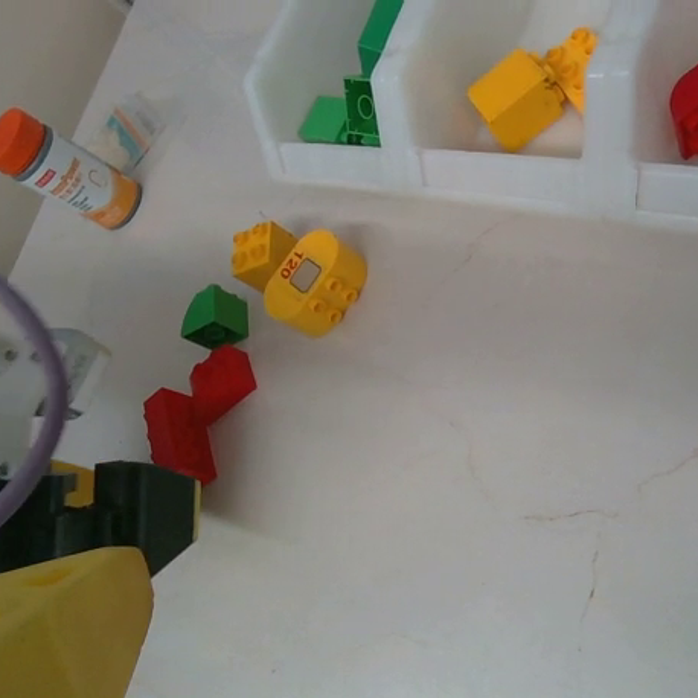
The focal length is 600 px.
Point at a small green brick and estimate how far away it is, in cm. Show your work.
Location: (215, 316)
Edges: (190, 306), (247, 335)
Span in pixels = sqrt((247 - 190)^2 + (335 - 306)^2) = 64 px
Physical span ≈ 4.2 cm
Distance = focal length * physical span / span in pixels = 600 * 4.2 / 64 = 39.4 cm
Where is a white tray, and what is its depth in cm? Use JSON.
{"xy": [502, 180], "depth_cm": 29.8}
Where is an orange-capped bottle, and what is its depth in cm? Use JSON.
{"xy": [60, 169], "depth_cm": 48.3}
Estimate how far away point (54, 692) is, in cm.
7.3
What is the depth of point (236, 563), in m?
0.36
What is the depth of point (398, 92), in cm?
30.6
